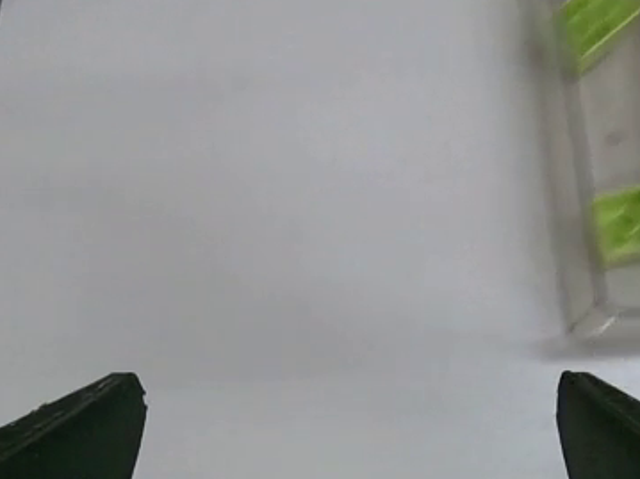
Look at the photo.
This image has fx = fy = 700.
Query: What's the range from the camera to the spot at pixel (x=328, y=251)?
Result: It's roughly 36.5 centimeters from the lens.
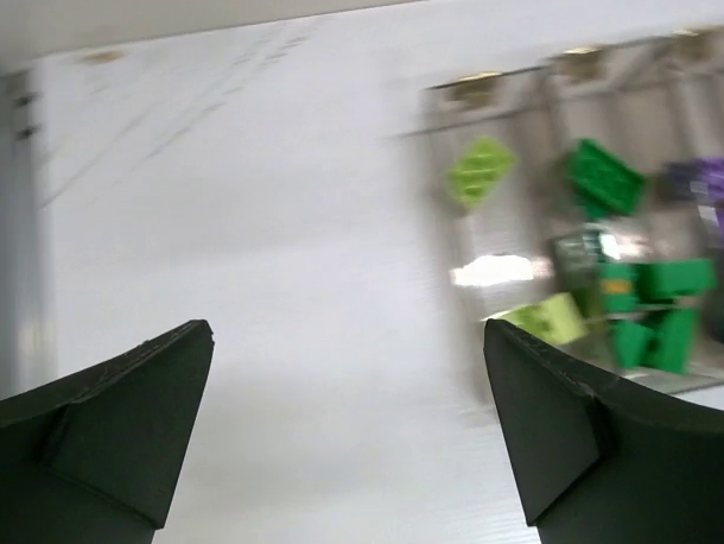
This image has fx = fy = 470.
Query: What's the range from the camera to the spot at pixel (x=241, y=292)?
Result: It's roughly 36.1 centimeters from the lens.
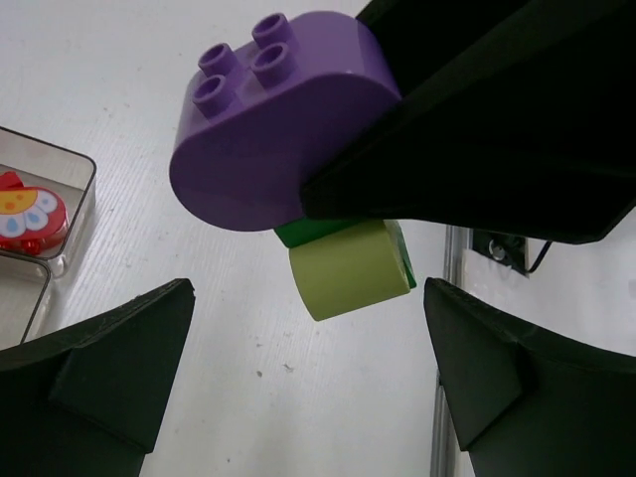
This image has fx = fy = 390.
Query: What's the range from the camera to the spot at pixel (x=528, y=251)?
Result: It's roughly 58.7 centimeters from the lens.
